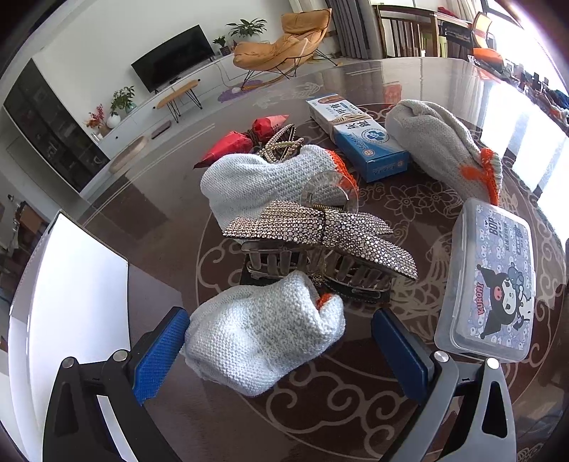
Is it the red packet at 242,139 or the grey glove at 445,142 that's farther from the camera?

the red packet

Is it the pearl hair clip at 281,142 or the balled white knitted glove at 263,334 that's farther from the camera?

the pearl hair clip

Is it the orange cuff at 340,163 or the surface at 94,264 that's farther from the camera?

the surface at 94,264

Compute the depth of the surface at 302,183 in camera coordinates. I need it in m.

0.122 metres

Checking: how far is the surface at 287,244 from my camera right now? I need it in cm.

9.1 centimetres

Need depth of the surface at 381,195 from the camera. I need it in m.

0.150 metres

